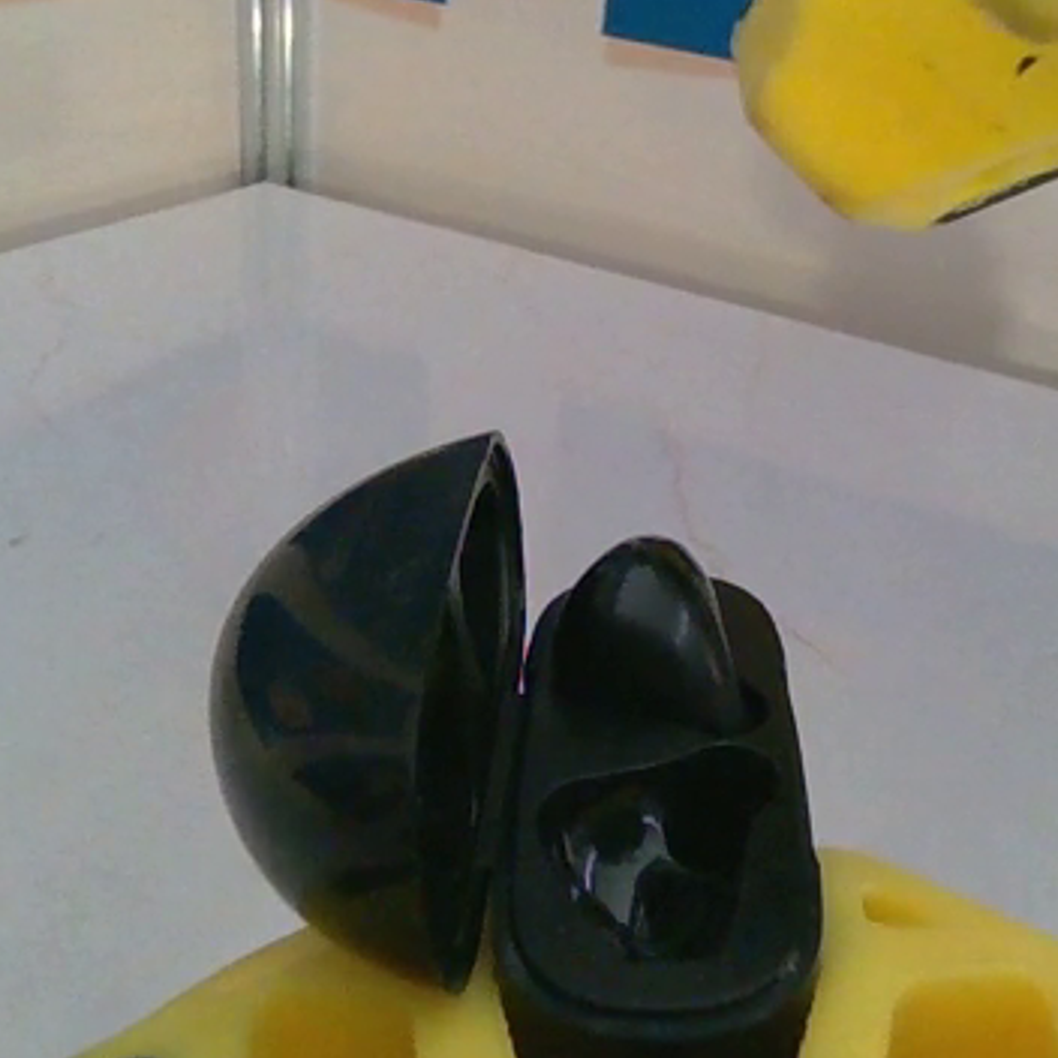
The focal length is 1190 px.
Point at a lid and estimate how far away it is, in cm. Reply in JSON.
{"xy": [374, 641], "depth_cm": 6.7}
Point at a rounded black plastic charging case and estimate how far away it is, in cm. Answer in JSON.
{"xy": [593, 791], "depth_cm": 7.9}
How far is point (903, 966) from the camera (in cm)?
7.0
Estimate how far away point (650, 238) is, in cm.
76.1
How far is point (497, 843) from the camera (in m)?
0.076
